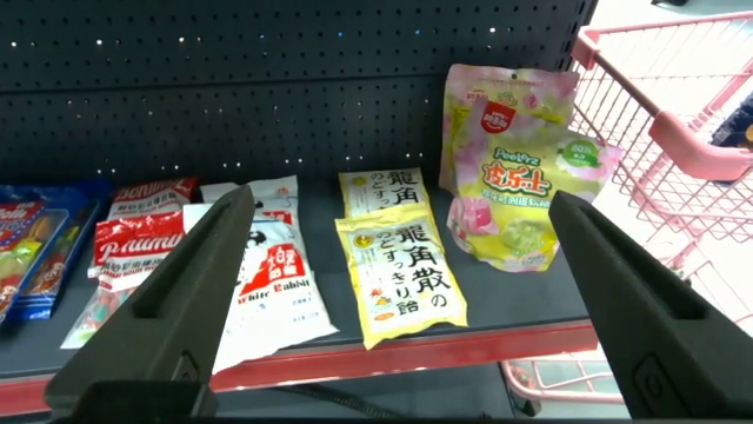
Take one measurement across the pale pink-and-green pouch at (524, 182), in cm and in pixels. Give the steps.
Actual size ≈ 18.8 cm
Edges: (493, 265), (547, 122)
Size in pixels = √((547 − 493)² + (265 − 122)²) = 153 px
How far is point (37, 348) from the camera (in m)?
0.426
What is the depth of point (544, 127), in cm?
42.9
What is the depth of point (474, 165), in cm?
45.8
